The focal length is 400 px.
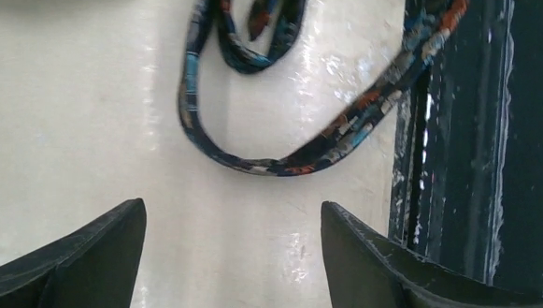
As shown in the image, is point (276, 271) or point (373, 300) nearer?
point (373, 300)

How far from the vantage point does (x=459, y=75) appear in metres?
0.31

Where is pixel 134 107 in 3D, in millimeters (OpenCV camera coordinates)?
(-88, -30, 253)

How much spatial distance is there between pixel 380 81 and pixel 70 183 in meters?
0.21

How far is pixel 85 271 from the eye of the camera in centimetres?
9.2

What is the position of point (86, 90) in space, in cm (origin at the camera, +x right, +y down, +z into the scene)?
(-11.6, -4.0, 24.6)

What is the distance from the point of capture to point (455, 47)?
1.005 feet

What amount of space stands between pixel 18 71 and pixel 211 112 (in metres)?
0.12

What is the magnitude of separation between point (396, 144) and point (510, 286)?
139 mm

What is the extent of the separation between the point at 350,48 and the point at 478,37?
0.10 m

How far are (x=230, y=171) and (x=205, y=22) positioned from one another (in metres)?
0.10

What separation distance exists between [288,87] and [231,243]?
0.369ft

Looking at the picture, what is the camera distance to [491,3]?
31.3 centimetres

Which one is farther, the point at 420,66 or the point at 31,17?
the point at 420,66

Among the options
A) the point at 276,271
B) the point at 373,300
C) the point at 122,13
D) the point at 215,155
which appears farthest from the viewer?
the point at 276,271

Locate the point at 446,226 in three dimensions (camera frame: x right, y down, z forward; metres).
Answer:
(0.128, 0.053, 0.304)

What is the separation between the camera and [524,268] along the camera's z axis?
12.42 inches

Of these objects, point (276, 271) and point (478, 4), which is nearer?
point (276, 271)

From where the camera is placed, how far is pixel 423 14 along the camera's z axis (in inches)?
11.64

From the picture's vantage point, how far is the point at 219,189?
0.875 feet

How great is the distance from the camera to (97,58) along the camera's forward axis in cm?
24.8

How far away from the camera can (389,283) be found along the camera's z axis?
8.0cm

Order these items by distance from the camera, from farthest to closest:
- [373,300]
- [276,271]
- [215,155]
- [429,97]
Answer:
[429,97] → [276,271] → [215,155] → [373,300]
